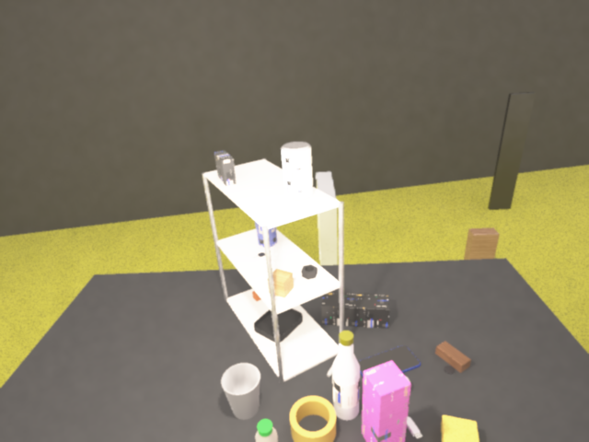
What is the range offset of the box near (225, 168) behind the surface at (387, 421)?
22 cm
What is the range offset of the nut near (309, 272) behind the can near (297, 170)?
14 cm
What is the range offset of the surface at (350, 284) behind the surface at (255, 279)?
34 cm
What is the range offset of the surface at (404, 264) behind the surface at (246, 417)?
53 cm
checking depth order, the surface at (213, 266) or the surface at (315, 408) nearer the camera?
the surface at (315, 408)
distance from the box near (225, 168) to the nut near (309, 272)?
34 cm
